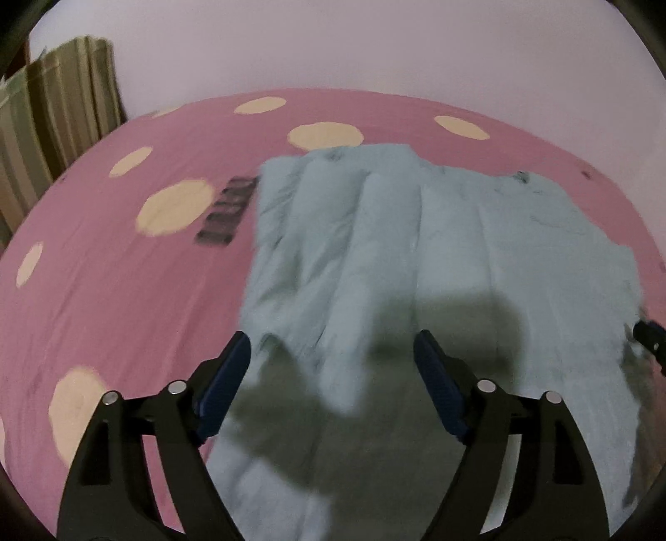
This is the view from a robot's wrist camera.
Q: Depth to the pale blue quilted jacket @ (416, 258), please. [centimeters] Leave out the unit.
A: 18.2
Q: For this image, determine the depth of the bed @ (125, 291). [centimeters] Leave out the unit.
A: 18.1
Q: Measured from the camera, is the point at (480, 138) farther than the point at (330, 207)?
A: yep
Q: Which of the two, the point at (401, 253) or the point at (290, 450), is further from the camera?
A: point at (401, 253)
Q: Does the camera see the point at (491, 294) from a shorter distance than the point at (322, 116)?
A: yep
